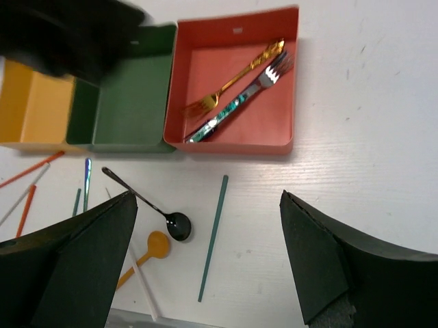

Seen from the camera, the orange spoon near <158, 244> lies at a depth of 41.3 cm.
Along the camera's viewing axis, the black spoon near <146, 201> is 44.0 cm out.
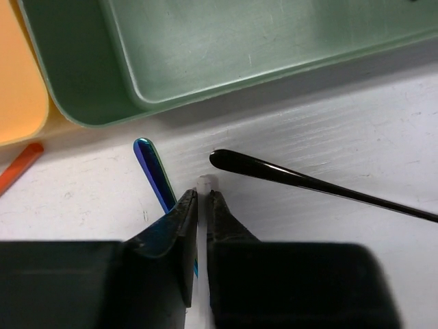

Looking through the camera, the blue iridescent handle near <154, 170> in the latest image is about 15.1 cm away.
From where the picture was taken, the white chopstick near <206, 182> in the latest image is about 14.9 cm away.
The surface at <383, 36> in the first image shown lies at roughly 38.6 cm from the camera.
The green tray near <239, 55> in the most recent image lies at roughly 13.1 cm from the camera.
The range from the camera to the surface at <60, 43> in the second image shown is 9.3 cm.
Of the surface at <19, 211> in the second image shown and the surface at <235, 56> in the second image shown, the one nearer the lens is the surface at <235, 56> in the second image shown.
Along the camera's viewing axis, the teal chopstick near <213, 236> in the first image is 40.2 cm out.
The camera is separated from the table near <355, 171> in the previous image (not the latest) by 36.3 cm.
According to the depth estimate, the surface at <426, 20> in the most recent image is 11.8 cm from the camera.
